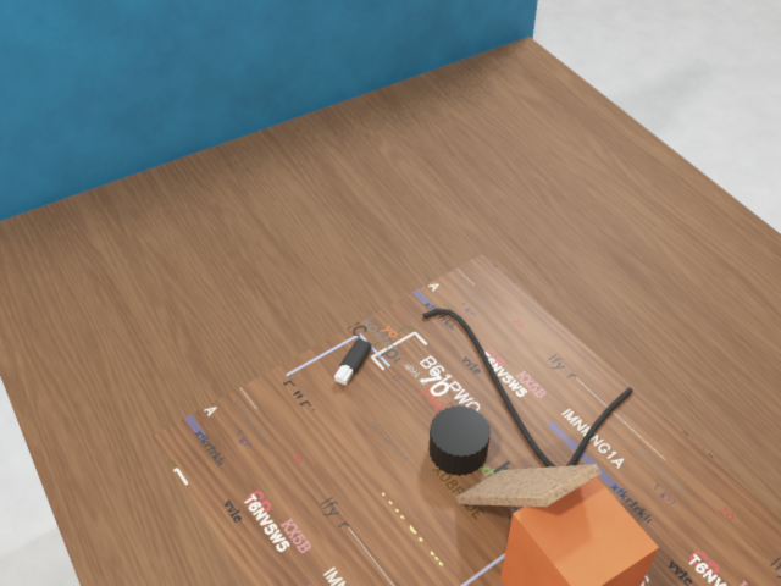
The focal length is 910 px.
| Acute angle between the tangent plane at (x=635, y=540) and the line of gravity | 90 deg |
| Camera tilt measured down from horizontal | 48 deg |
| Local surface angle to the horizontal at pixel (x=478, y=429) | 0 deg |
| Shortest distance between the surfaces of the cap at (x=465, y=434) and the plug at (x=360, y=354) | 9.7 centimetres |
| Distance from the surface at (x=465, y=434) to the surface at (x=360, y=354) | 13.9 centimetres |
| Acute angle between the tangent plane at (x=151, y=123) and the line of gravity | 0 deg |
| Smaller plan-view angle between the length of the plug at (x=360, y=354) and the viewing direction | 26 deg |
